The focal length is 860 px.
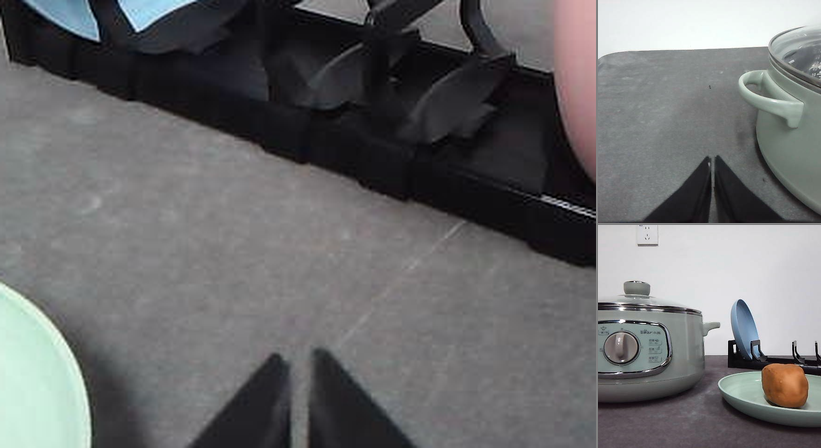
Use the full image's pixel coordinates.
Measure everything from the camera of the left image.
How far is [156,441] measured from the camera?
0.269 metres

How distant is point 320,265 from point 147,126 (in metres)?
0.137

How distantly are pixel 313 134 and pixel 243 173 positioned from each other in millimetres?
37

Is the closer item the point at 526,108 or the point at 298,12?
the point at 526,108

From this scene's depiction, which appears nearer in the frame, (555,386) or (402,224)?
(555,386)

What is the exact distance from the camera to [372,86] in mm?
361

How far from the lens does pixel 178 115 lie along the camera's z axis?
43.3cm

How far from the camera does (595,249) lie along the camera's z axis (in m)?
0.331

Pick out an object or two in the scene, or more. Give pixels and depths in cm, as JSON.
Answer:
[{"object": "rack", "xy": [431, 133], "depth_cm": 37.9}]

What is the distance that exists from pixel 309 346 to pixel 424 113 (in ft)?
0.432

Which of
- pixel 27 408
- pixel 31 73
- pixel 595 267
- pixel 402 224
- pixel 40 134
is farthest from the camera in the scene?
pixel 31 73

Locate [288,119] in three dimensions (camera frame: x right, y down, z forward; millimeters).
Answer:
(-4, -48, 388)

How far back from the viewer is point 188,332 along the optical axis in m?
0.307

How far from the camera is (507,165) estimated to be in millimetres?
388

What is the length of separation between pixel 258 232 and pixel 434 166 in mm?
79

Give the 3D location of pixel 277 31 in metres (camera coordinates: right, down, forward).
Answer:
(-0.009, -0.086, 0.382)

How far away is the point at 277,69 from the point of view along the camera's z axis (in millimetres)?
384

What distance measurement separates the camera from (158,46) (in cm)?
45.6
